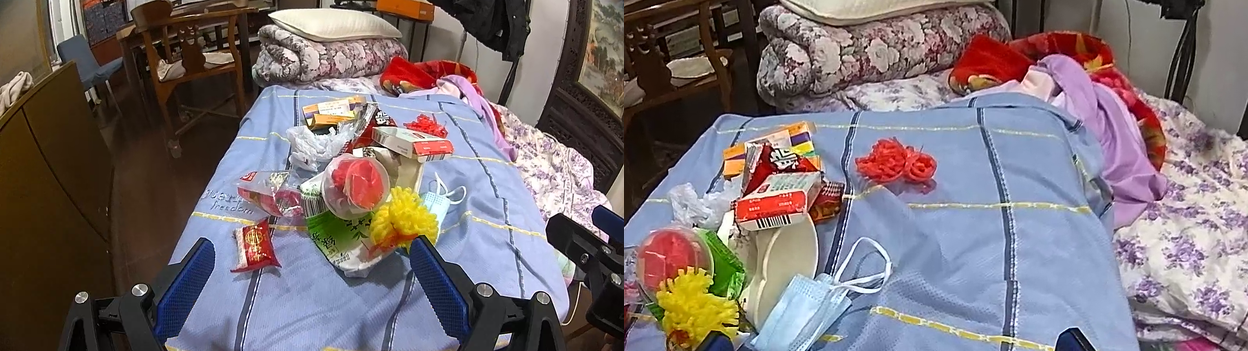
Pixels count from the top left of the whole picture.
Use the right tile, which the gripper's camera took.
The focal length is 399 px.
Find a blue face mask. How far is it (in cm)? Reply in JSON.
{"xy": [801, 316], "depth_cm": 25.6}
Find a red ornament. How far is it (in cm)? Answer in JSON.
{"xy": [898, 163], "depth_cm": 41.2}
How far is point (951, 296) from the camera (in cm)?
30.7
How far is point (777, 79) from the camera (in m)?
1.06
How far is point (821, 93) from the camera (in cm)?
103.9
